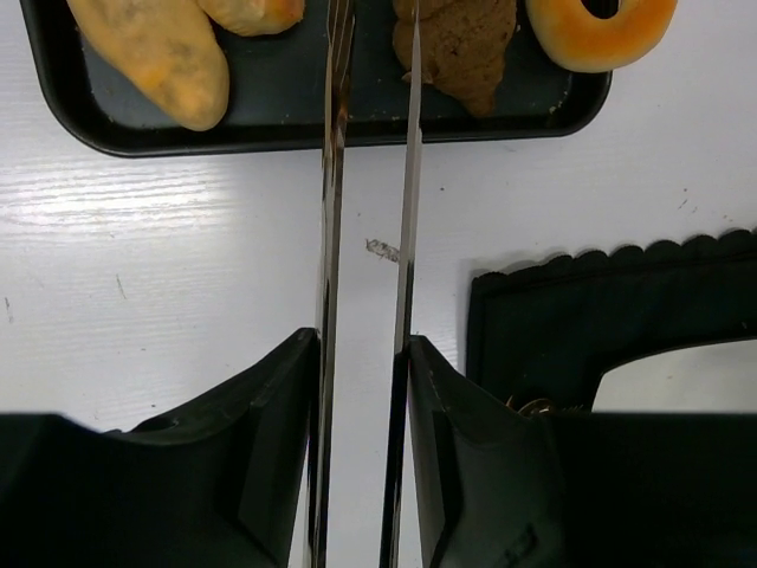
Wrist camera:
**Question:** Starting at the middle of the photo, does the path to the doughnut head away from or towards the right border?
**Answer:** Towards

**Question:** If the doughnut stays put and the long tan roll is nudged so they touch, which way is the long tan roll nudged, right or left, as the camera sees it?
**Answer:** Right

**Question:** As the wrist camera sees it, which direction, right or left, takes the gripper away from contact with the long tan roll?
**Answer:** Right

